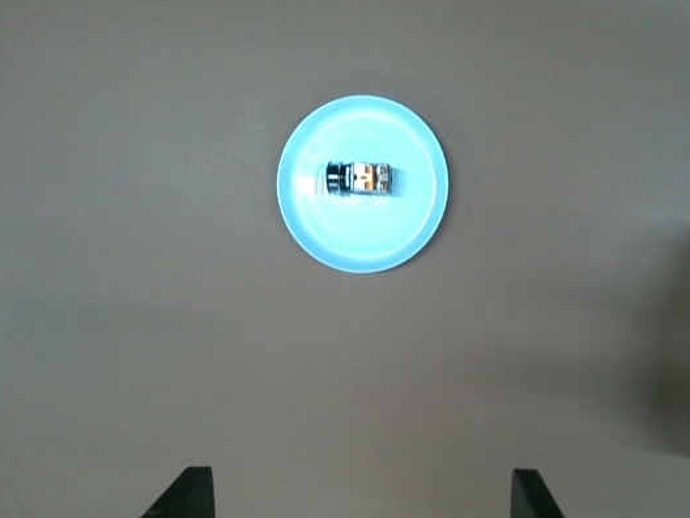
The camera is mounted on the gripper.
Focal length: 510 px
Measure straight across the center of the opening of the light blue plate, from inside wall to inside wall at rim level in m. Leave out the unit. 0.17
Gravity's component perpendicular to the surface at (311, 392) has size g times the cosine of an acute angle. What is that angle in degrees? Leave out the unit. 0
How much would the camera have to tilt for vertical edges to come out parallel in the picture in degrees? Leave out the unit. 78
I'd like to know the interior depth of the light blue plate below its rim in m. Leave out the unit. 0.01
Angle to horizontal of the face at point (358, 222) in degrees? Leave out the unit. 1
